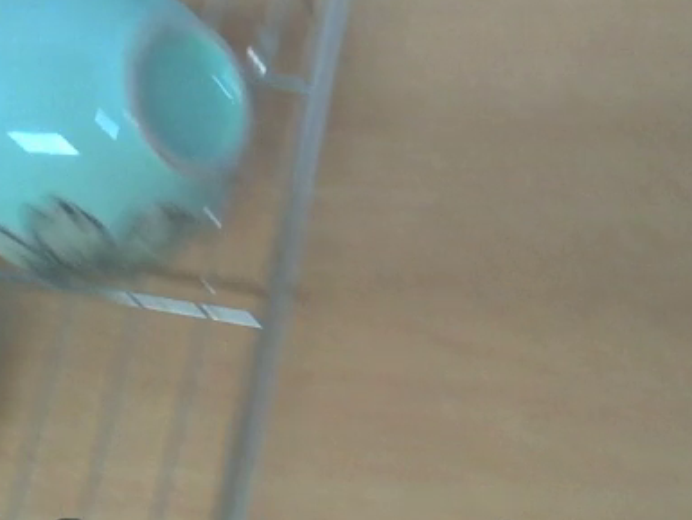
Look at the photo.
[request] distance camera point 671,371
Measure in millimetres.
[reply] It's roughly 295 mm from the lens.
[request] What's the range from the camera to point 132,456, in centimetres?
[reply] Its depth is about 29.3 cm.
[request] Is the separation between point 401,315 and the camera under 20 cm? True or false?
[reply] False
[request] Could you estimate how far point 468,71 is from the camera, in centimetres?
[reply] Point 468,71 sits about 34.9 cm away.
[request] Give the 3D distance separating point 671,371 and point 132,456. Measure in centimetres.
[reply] ~22.7 cm
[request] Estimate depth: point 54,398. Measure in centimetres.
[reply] 30.3 cm from the camera.
